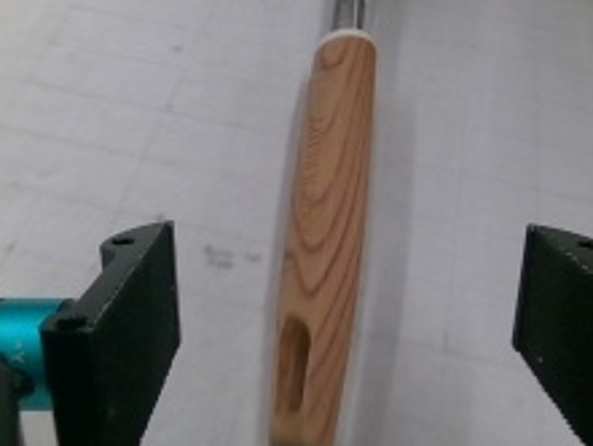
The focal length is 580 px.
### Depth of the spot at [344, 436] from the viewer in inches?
5.5 inches.

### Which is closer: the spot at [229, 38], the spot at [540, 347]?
The spot at [540, 347].

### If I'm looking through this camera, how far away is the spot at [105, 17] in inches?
8.3 inches.

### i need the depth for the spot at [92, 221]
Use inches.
6.5 inches.

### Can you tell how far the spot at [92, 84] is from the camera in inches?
7.6 inches.

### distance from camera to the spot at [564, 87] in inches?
8.3 inches.

